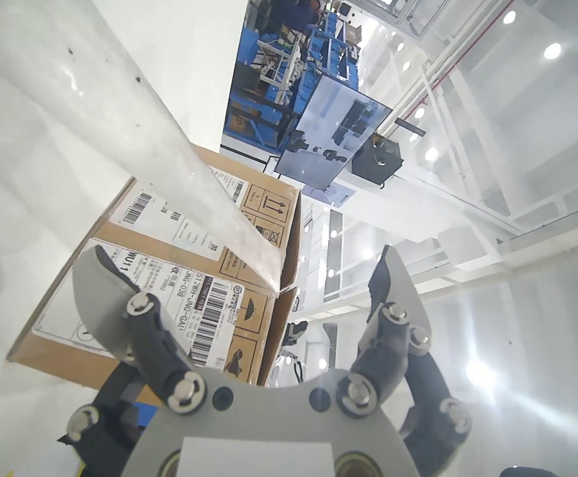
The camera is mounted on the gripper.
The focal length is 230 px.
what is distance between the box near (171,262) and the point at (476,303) My estimate is 576.9 cm.
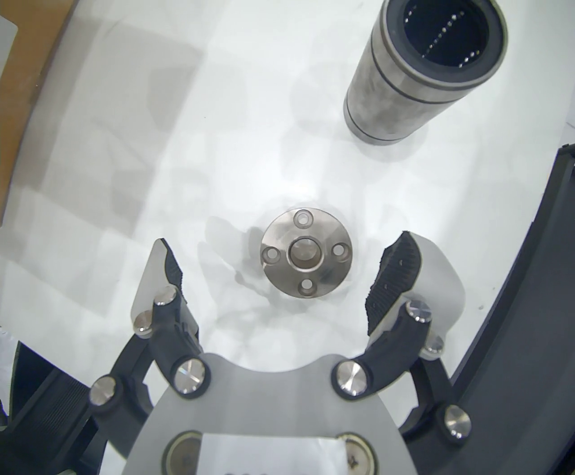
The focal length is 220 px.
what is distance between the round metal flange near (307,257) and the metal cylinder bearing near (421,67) My estimate is 10.1 cm.
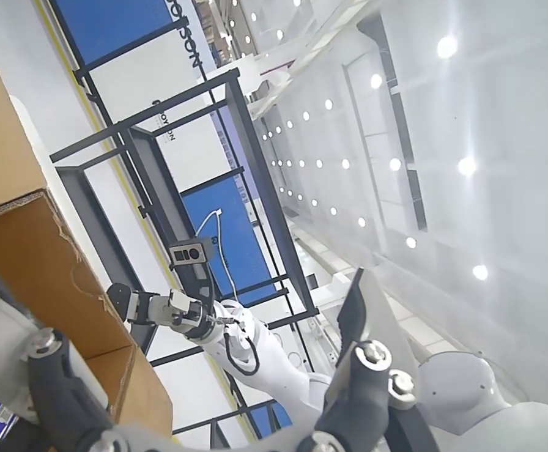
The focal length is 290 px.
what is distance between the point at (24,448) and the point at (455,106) My estimate is 515.6 cm.
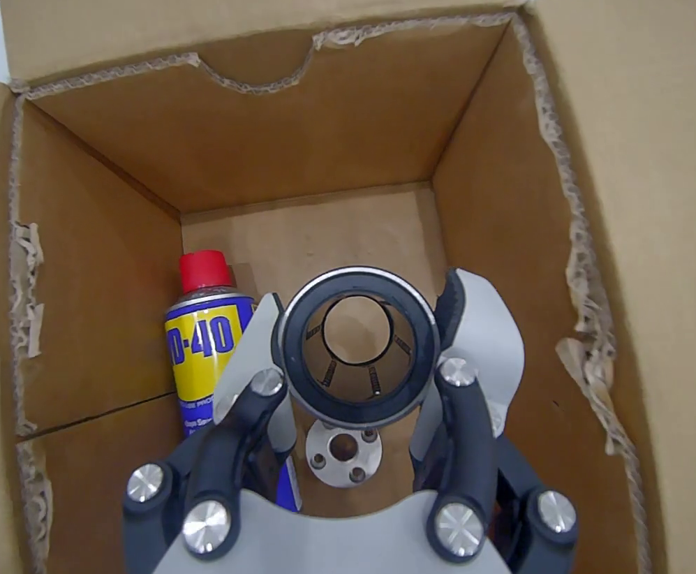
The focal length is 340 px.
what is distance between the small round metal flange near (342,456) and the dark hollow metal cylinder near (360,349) My estimate is 8.0 cm.
